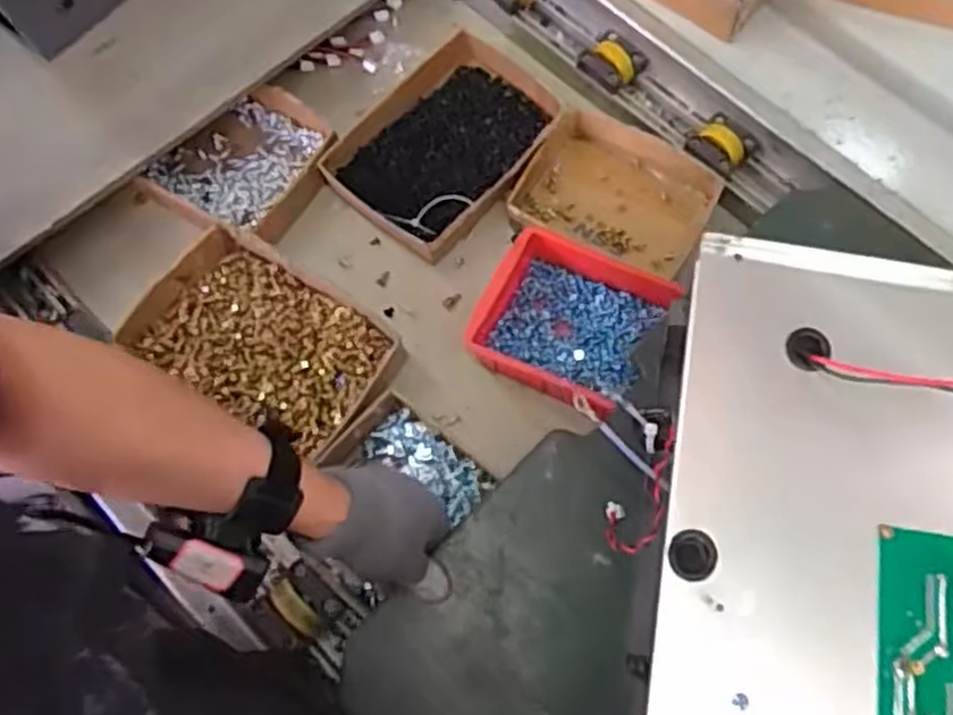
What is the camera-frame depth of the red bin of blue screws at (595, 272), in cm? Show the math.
Edges: (515, 237), (671, 305)
True size parallel to the image plane ≈ 15.7 cm
Size in pixels = √((671 − 515)² + (305 − 237)²) = 170 px
Focal length ≈ 800 px
Depth = focal length × true size / size in pixels = 800 × 15.7 / 170 = 73.9 cm
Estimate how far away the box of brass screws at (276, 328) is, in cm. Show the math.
Edges: (161, 277), (366, 411)
True size parallel to the image plane ≈ 22.3 cm
Size in pixels = √((366 − 161)² + (411 − 277)²) = 245 px
Depth = focal length × true size / size in pixels = 800 × 22.3 / 245 = 72.8 cm
